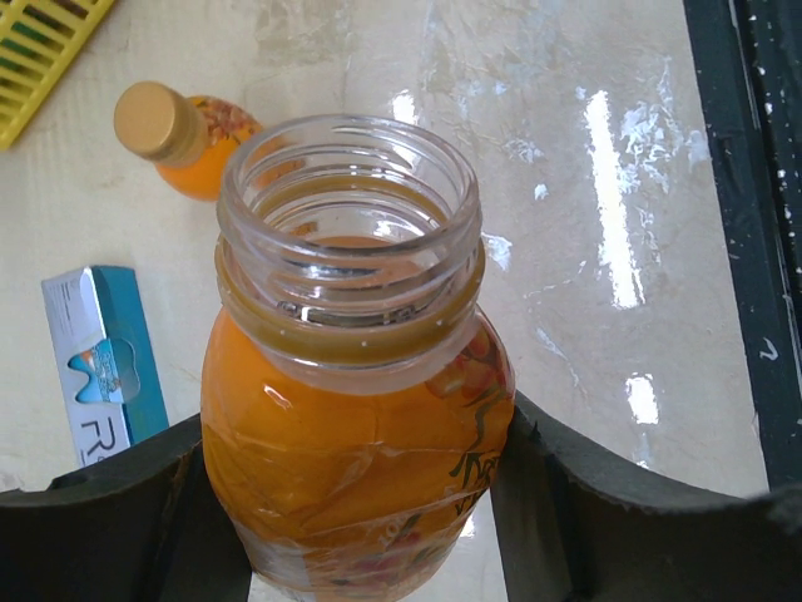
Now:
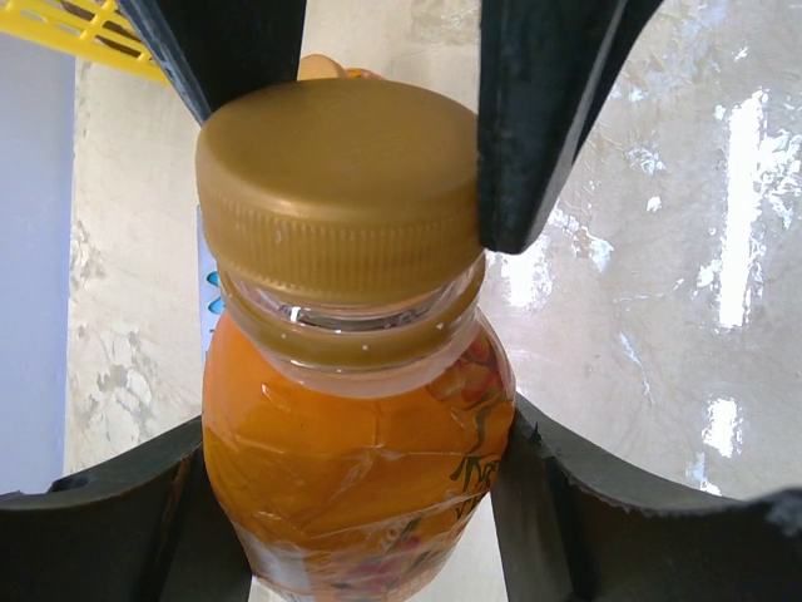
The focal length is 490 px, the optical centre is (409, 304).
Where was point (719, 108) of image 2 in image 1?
[579, 89]
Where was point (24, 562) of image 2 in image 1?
on the gripper
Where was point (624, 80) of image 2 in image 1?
[485, 75]
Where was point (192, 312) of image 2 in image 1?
[60, 409]
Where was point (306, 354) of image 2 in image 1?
moved
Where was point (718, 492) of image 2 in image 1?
[668, 469]
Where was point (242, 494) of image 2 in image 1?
on the gripper
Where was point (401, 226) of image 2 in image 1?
moved
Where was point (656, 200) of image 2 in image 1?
[541, 187]
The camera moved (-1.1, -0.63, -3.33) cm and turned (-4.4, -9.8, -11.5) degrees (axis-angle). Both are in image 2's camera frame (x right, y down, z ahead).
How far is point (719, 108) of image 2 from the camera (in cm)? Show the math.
In image 1: (579, 89)
Lens distortion: small
With the camera's turn undone = (579, 89) rotated by (4.4, 9.8, 11.5) degrees = (738, 74)
Shift in y = 74 - 108 = -34 px
Pixels from centre = 74 - 304 = -230 px
Depth = (focal length × move down - pixels from centre × move ahead) / shift = (490 × (-0.63) - (-230) × (-3.33)) / (-34) = (-308.7 - 765.9) / (-34) = -1074.6 / (-34) = 31.6 cm
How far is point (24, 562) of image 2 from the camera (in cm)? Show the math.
In image 1: it moves with the camera, so can't triangulate
Depth by eye ≈ 4.8 cm
